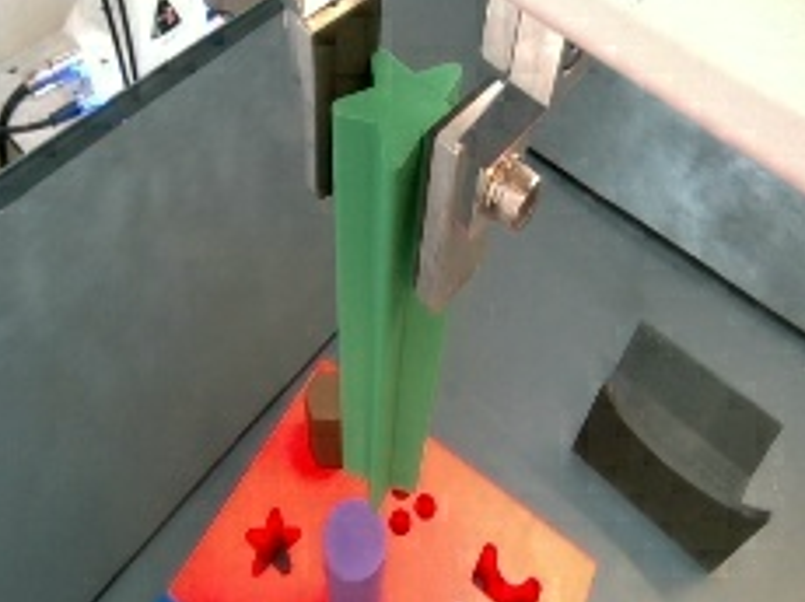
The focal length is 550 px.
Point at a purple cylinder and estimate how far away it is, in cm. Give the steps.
Position in the image: (351, 537)
Endpoints: (327, 575), (379, 575)
Size in pixels = 379 − 327 = 52 px
True size ≈ 2.6 cm
Distance from the camera = focal length × true size / size in pixels = 550 × 2.6 / 52 = 27.5 cm
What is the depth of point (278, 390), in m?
0.483
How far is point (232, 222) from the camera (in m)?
0.458
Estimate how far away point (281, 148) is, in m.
0.482
